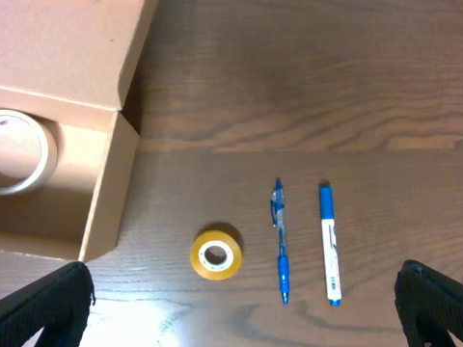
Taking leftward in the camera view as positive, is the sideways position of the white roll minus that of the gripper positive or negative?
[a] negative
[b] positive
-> [b] positive
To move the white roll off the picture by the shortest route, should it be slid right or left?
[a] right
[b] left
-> [b] left
